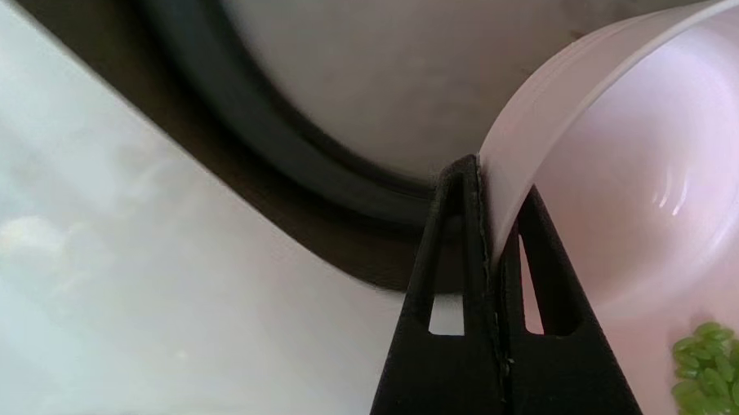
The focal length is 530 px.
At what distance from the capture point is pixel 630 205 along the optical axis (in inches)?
6.94

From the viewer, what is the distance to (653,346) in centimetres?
17.5

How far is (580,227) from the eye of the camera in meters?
0.18

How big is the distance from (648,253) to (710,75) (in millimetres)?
64

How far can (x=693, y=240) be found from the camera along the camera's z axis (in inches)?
6.99

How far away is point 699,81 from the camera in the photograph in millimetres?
155

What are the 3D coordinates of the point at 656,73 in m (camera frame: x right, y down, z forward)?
(0.088, -0.041, 0.153)

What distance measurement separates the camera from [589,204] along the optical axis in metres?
0.18

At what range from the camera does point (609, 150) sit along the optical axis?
16.7 centimetres

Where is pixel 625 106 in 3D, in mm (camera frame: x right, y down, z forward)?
(80, -32, 159)

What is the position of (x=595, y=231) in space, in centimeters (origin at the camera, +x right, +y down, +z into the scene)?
(7.9, 0.9, 17.9)

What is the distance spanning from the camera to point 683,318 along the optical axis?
6.87 inches

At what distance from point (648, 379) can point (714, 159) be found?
78 millimetres

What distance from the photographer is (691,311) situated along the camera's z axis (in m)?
0.17
